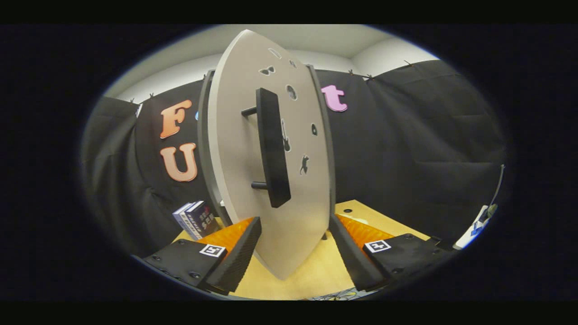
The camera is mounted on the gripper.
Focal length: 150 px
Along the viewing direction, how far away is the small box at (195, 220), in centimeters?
Around 50.7 centimeters.
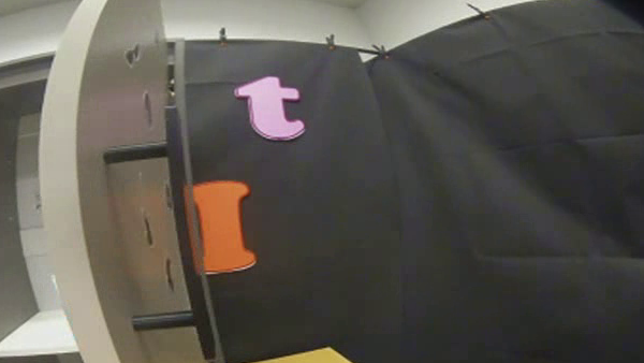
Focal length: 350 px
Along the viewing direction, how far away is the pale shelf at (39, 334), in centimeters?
Around 44.6 centimeters.
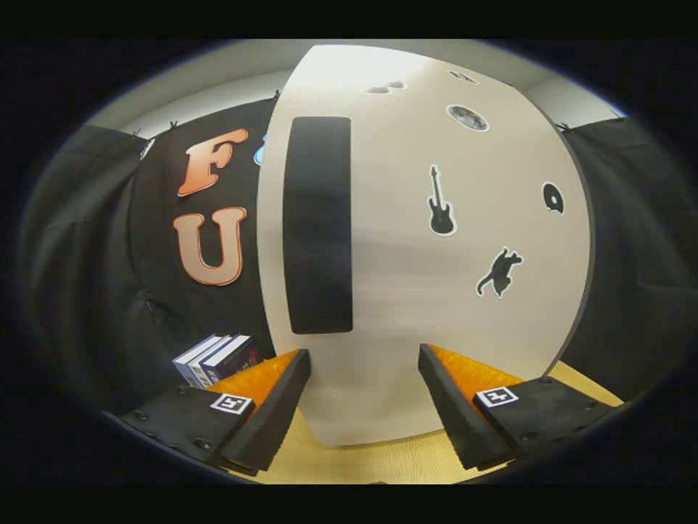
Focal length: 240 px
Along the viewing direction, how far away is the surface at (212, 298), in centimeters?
Around 66.2 centimeters.
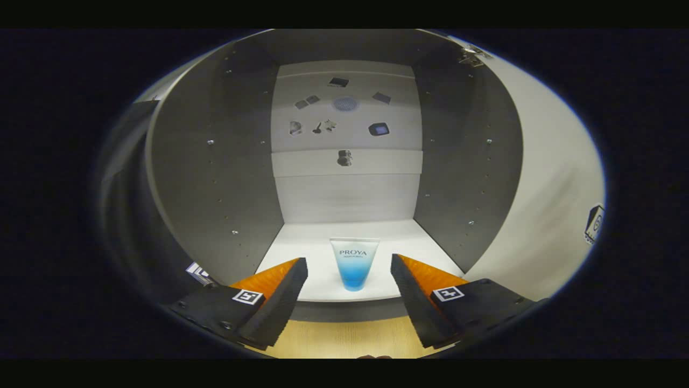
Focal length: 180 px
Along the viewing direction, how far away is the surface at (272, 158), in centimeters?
Around 42.2 centimeters.
